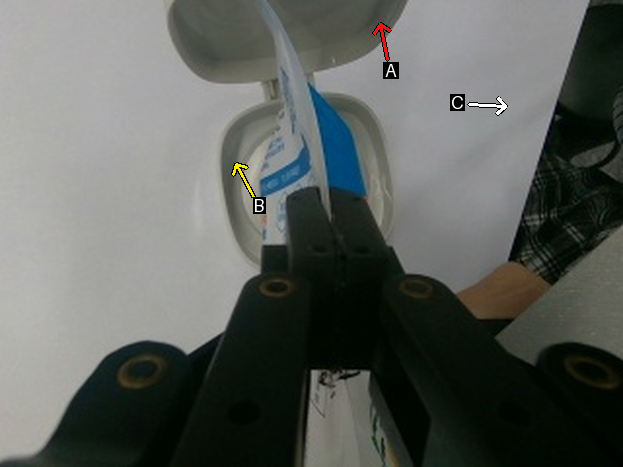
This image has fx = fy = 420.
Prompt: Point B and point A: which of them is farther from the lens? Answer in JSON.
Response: {"value": "point B"}

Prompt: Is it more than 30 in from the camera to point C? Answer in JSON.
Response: {"value": false}

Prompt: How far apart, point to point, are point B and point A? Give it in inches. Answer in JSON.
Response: {"value_in": 3.2}

